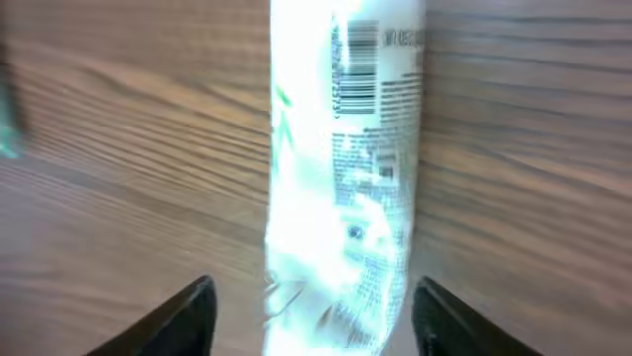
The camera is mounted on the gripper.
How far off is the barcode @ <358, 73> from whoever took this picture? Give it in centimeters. Roughly 9.0 cm from the viewpoint.
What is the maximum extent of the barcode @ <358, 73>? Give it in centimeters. Approximately 2.5 cm.
